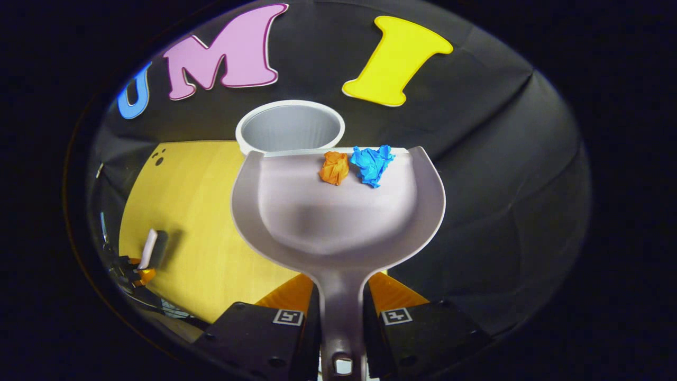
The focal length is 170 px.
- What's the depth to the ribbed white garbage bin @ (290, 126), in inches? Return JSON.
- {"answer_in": 15.3}
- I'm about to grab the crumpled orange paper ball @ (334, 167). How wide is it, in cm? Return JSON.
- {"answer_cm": 2.9}
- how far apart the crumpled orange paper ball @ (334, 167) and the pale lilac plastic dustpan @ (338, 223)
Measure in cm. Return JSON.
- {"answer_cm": 6.6}
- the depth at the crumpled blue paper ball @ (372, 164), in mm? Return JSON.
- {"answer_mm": 176}
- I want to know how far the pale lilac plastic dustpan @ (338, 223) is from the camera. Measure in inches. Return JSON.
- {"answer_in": 6.6}
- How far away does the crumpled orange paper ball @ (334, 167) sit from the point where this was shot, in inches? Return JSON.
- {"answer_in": 7.0}
